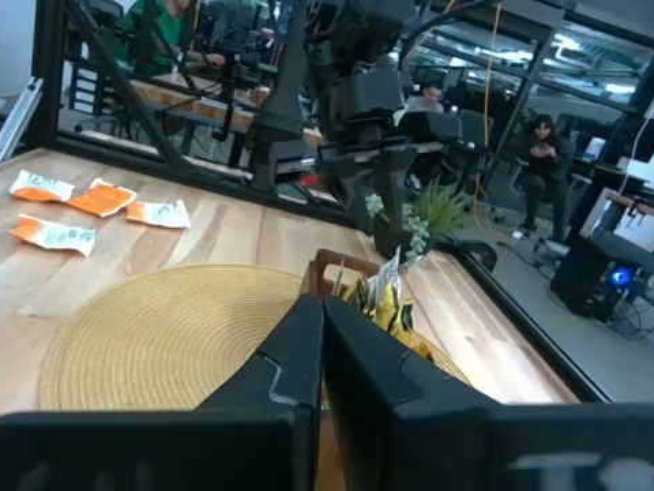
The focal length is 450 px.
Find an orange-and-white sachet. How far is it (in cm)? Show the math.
Pixel: (48, 233)
Edge pixels: (15, 227), (93, 244)
Span in pixels = √((93 − 15)² + (244 − 227)²) = 80 px
Real span ≈ 7.8 cm
Depth = focal length × real span ÷ span in pixels = 450 × 7.8 ÷ 80 = 43.9 cm
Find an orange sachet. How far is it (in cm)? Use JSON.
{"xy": [105, 198], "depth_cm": 56.8}
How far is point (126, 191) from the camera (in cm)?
60.2
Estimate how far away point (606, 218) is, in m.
3.431
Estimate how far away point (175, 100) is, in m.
1.630
